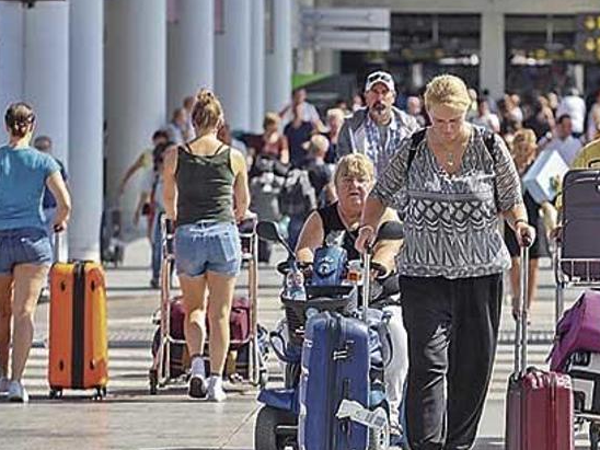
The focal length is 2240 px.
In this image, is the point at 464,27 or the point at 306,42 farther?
the point at 464,27

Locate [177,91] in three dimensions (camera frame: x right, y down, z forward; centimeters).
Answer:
(-204, -223, 3740)

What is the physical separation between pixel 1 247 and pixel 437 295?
4.20m

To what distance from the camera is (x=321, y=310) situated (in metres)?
10.2

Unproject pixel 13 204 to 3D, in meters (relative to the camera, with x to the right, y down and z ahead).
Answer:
(-1.71, -0.12, 13.35)

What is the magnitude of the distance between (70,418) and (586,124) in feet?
88.9

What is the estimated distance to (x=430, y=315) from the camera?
986 cm

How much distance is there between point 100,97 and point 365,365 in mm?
16258

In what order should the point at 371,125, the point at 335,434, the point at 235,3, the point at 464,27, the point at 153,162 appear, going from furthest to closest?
the point at 464,27, the point at 235,3, the point at 153,162, the point at 371,125, the point at 335,434

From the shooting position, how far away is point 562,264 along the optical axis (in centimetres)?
1129

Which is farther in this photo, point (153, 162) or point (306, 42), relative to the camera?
point (306, 42)

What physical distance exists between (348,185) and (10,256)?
288 cm

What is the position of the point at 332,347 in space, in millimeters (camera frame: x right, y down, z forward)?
(139, 530, 9661)

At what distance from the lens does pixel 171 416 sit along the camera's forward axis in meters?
13.0

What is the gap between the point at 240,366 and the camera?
1427 cm

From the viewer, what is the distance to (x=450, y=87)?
9879 mm

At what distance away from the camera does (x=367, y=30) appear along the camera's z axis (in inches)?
2226

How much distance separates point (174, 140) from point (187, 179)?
13212 millimetres

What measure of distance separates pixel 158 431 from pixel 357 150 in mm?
2696

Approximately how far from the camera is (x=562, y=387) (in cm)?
954

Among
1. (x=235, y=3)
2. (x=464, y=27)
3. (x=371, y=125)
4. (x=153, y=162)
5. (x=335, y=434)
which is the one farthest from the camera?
(x=464, y=27)

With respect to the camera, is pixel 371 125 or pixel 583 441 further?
pixel 371 125

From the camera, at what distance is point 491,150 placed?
9986mm
